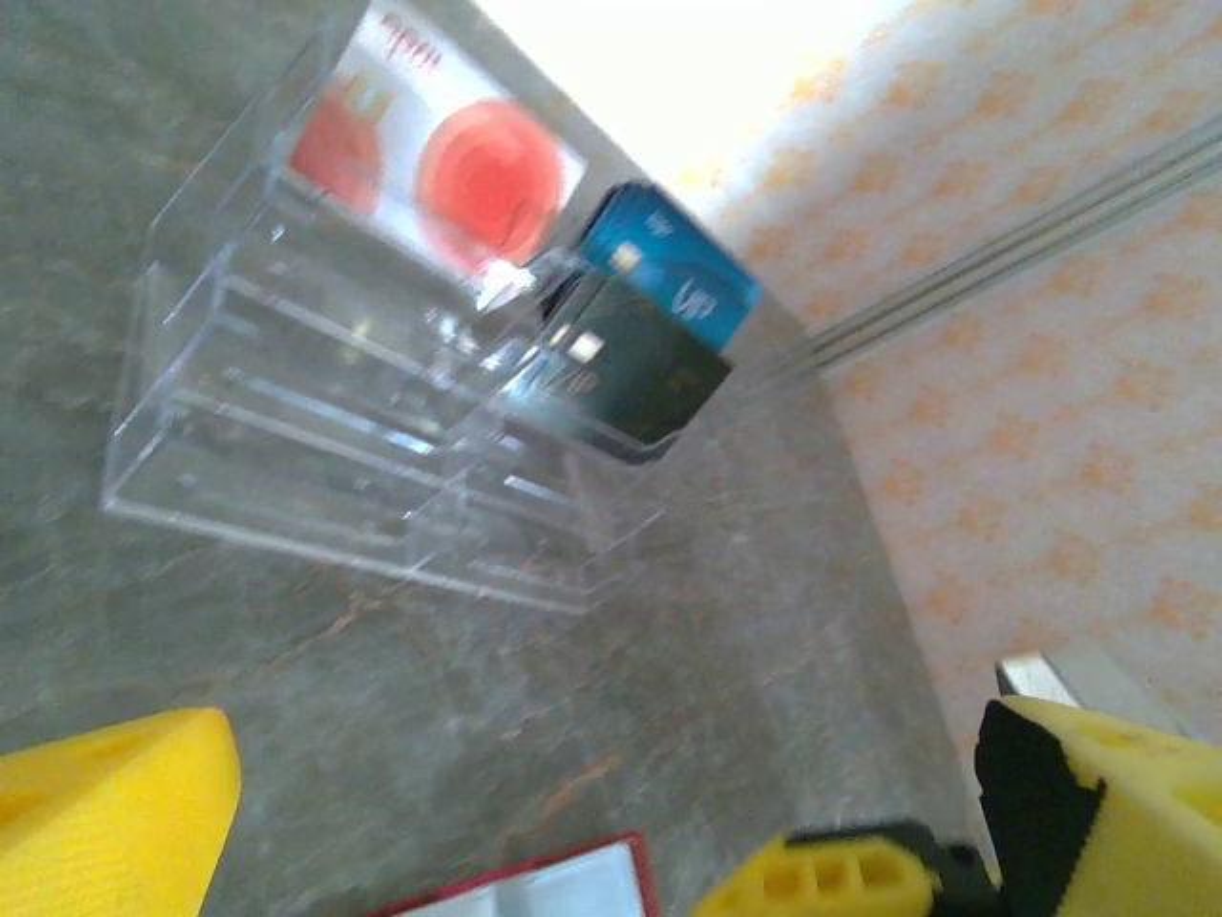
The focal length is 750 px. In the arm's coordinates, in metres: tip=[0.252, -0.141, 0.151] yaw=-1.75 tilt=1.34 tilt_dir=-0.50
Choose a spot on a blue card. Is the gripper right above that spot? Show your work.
Blue card: pixel (642, 239)
Where the gripper would land: (93, 898)
Gap right in the picture ≈ 0.052 m
Gap up in the picture ≈ 0.206 m
Picture right, in the arm's axes = (cos(yaw), sin(yaw)) = (cos(-1.75), sin(-1.75)) = (-0.178, -0.984)
Picture up, in the arm's axes = (-sin(yaw), cos(yaw)) = (0.984, -0.178)
Move = gap right × picture right + gap up × picture up = 0.052 × (-0.178, -0.984) + 0.206 × (0.984, -0.178) = (0.193, -0.088) m
Target = tip + move = (0.252, -0.141) + (0.193, -0.088) = (0.445, -0.229) m
Distance to move = √(0.193² + (-0.088)²) = 0.212 m
Lined up (within 0.02 m)? 0.212 ≥ 0.02, so no
